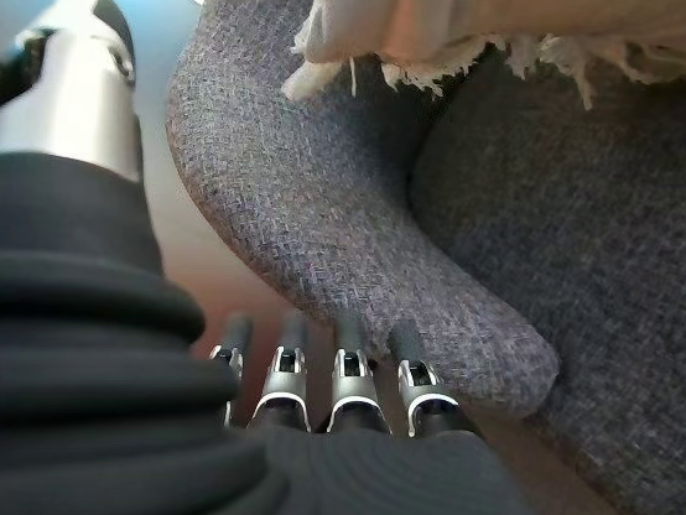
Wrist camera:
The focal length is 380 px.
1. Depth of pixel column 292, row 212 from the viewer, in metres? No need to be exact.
0.34 metres
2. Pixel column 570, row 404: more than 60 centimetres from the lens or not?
No
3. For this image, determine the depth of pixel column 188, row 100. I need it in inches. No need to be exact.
18 inches
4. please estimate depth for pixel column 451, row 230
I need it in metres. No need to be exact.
0.49 metres
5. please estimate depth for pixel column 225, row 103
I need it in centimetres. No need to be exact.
48 centimetres
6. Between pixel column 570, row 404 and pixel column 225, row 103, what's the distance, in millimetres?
467 millimetres
